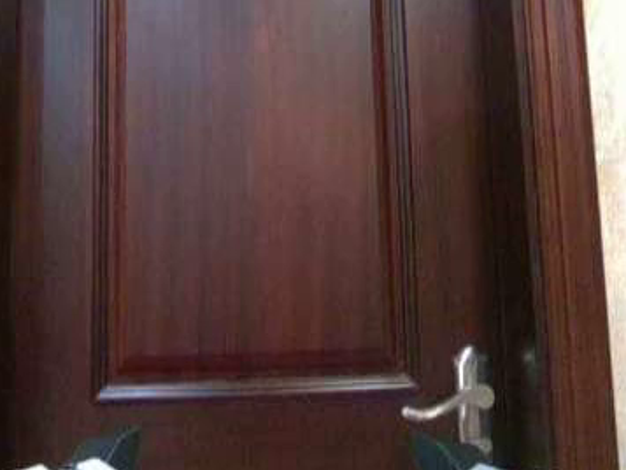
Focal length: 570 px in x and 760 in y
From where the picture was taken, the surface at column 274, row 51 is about 818 millimeters away.
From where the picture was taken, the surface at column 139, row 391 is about 746 millimeters away.
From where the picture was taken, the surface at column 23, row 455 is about 718 millimeters away.
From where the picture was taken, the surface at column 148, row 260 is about 769 millimeters away.
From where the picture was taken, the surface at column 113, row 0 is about 810 millimeters away.
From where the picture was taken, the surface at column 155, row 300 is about 763 millimeters away.
